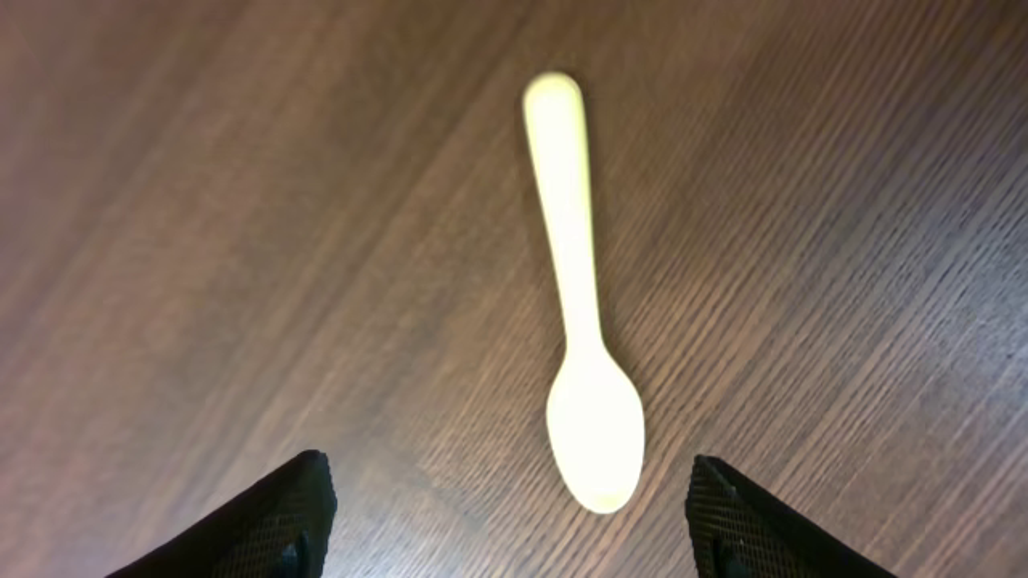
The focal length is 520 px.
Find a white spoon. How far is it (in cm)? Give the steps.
Location: (595, 407)
Edges: (569, 77), (602, 513)
Span in the image = √((602 - 569)² + (513 - 77)²) = 437 px
Physical span ≈ 16.2 cm
Distance = focal length · physical span / span in the image = 520 · 16.2 / 437 = 19.3 cm
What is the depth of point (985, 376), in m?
0.170
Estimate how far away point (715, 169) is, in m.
0.192
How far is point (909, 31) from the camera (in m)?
0.182
